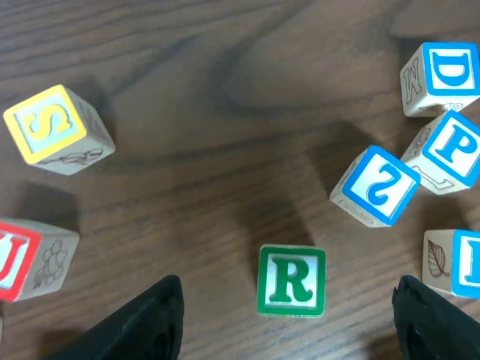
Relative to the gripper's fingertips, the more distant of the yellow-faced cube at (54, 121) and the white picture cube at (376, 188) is the yellow-faced cube.
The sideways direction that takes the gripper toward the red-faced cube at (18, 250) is left.
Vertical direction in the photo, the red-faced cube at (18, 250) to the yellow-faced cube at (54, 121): up.
